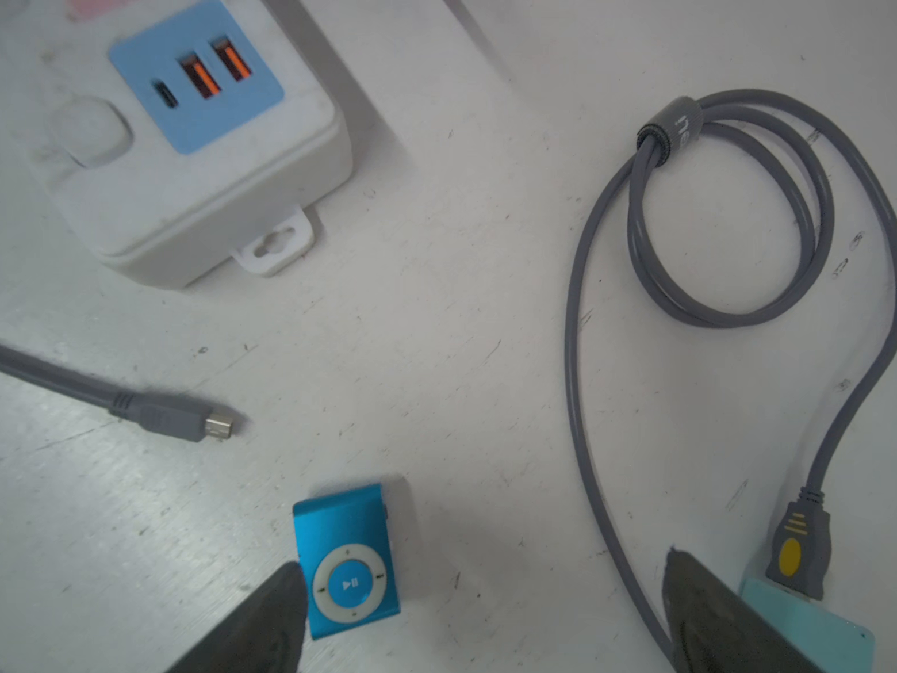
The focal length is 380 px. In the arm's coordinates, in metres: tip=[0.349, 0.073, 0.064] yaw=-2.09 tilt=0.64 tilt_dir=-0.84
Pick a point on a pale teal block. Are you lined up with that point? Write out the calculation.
Pale teal block: at (811, 634)
Going straight down, the gripper lands at: (432, 520)
Error right in the image: about 0.141 m
Error up in the image: about -0.038 m
Image right, in the arm's axes = (cos(yaw), sin(yaw)) = (cos(-2.09), sin(-2.09)) = (-0.496, -0.868)
Image up, in the arm's axes = (-sin(yaw), cos(yaw)) = (0.868, -0.496)
Move = error right * image right + error up * image up = 0.141 * (-0.496, -0.868) + (-0.038) * (0.868, -0.496) = (-0.103, -0.104) m
Target = tip + move = (0.349, 0.073) + (-0.103, -0.104) = (0.246, -0.031) m
Length of the move = sqrt((-0.103)^2 + (-0.104)^2) = 0.146 m
Lined up (within 0.02 m)? 0.146 >= 0.02, so no
